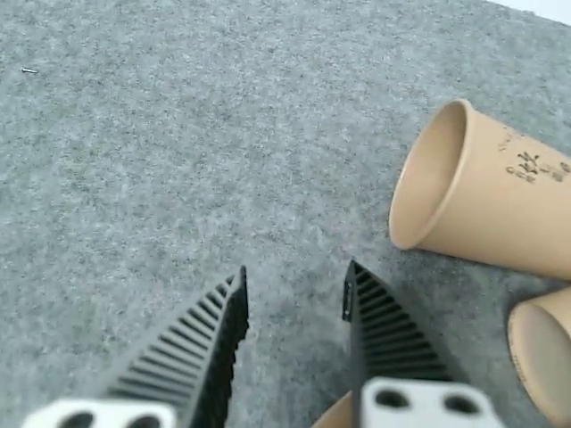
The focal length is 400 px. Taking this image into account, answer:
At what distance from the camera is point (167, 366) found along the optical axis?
8.7 centimetres

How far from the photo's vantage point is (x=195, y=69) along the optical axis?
237 mm

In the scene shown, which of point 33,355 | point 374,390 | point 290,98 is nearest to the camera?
point 374,390

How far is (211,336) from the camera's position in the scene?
0.10 metres

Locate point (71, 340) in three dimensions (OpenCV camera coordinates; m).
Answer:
(-0.084, 0.053, 0.168)

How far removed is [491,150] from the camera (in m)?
0.15

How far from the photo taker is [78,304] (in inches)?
6.85

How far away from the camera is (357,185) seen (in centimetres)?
20.6

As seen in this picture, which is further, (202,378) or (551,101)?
(551,101)

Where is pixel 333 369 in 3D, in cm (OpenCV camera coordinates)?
(2.3, 6.6, 16.8)

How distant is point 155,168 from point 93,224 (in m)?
0.04

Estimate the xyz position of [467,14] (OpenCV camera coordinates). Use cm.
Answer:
(13.4, -13.7, 28.4)

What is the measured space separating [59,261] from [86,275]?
0.58 inches

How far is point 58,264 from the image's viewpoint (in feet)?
0.59

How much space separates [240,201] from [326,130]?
6.4 cm

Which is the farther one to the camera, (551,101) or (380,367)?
(551,101)

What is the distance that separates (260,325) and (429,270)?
8.2cm

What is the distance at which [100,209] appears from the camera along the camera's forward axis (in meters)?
0.19

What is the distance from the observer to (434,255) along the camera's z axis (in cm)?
19.1

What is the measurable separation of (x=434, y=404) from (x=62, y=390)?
0.481 ft

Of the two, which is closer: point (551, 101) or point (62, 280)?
point (62, 280)

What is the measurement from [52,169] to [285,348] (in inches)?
5.61

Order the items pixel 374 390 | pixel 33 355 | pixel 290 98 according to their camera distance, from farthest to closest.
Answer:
1. pixel 290 98
2. pixel 33 355
3. pixel 374 390
